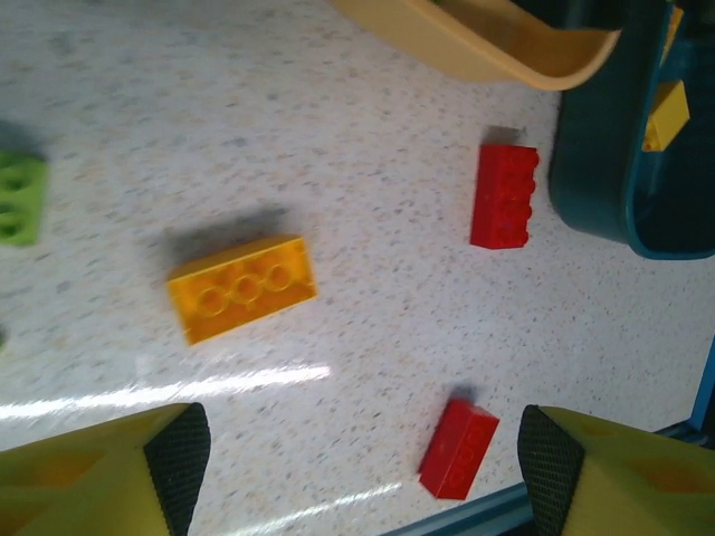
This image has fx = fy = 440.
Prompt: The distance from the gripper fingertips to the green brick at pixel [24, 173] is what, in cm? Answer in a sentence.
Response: The straight-line distance between the gripper tips and the green brick at pixel [24, 173] is 14 cm.

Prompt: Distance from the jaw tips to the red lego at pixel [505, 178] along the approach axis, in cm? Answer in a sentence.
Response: The red lego at pixel [505, 178] lies ahead of the gripper tips, along the gripper axis, by 19 cm.

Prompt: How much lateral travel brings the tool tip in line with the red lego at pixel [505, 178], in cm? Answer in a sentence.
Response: The left/right gap between the gripper fingers and the red lego at pixel [505, 178] measures 8 cm right.

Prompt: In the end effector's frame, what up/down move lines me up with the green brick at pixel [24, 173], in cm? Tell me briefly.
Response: The gripper should go 3 cm up.

